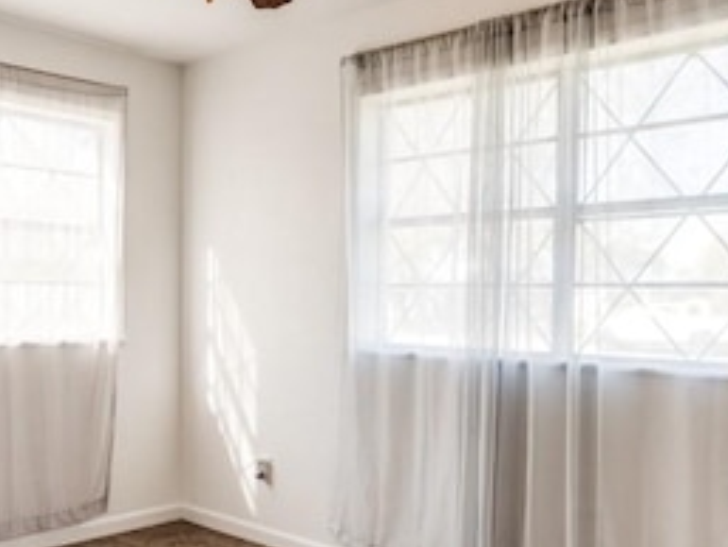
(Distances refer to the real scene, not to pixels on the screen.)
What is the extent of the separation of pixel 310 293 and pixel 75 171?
1.35 meters

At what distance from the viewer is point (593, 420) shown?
10.5ft

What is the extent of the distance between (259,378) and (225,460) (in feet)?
1.76

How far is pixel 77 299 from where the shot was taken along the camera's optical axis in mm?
4228

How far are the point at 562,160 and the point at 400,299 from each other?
2.98ft

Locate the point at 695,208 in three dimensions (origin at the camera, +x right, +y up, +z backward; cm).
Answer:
(107, 20, -300)

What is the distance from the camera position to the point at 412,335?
12.3ft

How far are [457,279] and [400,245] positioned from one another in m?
0.33

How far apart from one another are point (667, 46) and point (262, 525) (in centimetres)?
286

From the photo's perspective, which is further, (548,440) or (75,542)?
(75,542)

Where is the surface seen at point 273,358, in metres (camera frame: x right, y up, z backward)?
(-0.48, -0.44, -4.33)

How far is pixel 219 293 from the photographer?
15.1 ft

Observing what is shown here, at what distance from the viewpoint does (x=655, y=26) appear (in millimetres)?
3117

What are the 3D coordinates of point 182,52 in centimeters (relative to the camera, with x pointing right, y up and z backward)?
(-98, 116, -459)

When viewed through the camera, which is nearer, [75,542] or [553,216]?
[553,216]

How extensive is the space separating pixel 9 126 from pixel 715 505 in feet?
11.0

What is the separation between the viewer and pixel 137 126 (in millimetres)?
4621

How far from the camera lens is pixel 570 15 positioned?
332 centimetres

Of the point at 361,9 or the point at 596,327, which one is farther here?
the point at 361,9

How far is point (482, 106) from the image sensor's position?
11.5 feet

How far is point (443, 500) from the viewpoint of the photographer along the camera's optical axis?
3563 mm
